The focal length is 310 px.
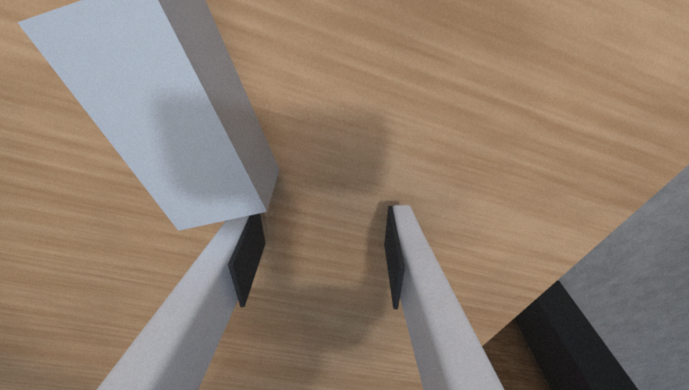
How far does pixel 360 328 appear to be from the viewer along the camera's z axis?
21.6cm

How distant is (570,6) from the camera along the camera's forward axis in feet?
0.34

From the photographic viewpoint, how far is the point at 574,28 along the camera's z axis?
108mm

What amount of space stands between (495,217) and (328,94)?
4.16 inches

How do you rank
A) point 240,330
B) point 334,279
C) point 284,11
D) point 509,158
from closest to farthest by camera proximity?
point 284,11 → point 509,158 → point 334,279 → point 240,330

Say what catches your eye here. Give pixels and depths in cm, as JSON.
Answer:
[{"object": "block", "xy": [164, 99], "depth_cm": 8.9}]

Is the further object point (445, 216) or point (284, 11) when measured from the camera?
point (445, 216)

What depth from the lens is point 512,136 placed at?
132 millimetres

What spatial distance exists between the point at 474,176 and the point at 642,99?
6.8 cm

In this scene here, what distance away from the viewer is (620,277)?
1273 millimetres

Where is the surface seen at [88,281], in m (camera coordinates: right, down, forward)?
(-0.154, 0.053, 0.181)

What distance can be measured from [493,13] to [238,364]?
0.28 metres

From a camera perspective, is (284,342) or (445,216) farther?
(284,342)

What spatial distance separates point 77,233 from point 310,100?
0.14 meters

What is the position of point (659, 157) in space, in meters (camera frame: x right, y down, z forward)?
(0.142, -0.017, 0.139)

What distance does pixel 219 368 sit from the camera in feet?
0.81

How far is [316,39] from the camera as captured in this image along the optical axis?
10.8cm

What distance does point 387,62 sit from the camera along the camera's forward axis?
0.11 metres
